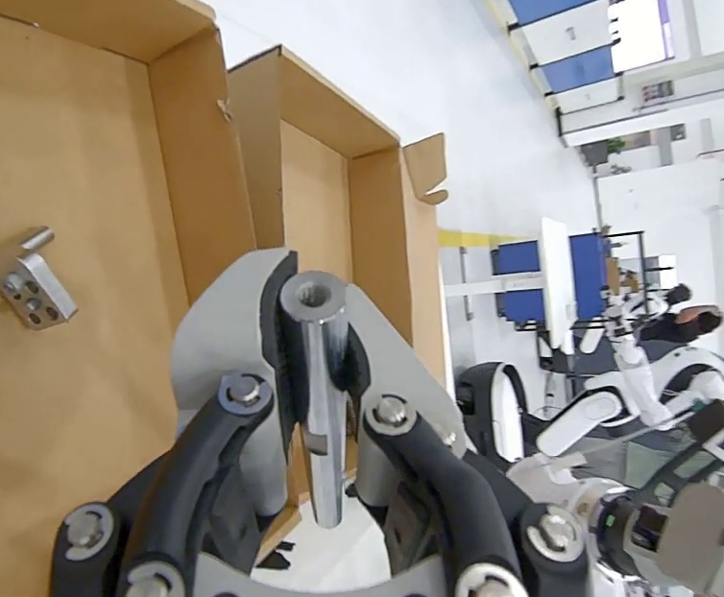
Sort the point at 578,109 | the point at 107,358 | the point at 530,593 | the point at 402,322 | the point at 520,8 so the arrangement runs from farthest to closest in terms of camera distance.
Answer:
the point at 578,109
the point at 520,8
the point at 402,322
the point at 107,358
the point at 530,593

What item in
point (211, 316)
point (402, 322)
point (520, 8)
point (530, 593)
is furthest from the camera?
point (520, 8)

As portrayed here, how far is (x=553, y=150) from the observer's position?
20.780 ft

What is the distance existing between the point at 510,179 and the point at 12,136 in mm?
4574

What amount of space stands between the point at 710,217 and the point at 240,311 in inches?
326.85

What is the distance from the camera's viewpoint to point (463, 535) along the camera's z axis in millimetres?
69

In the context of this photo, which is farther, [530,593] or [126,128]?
[126,128]

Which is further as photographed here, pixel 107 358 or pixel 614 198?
pixel 614 198

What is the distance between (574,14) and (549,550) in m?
5.820

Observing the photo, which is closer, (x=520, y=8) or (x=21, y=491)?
(x=21, y=491)

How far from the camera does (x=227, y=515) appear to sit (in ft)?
0.260

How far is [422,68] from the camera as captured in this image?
269.1 cm

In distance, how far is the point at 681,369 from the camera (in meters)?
2.223

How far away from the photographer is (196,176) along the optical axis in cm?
28.8

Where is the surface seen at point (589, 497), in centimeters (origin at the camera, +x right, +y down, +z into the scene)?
(19.3, 16.9, 40.1)

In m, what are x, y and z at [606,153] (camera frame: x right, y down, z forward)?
(3.611, -2.155, 7.024)

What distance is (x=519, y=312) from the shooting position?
11.949 feet

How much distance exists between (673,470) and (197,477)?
443 millimetres

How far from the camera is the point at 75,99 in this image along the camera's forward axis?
24.1 cm

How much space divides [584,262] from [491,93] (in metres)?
1.911

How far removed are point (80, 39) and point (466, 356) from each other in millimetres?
2868

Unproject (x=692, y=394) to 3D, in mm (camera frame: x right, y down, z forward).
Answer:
(1445, 421, 2083)

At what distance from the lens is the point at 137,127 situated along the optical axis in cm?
27.7
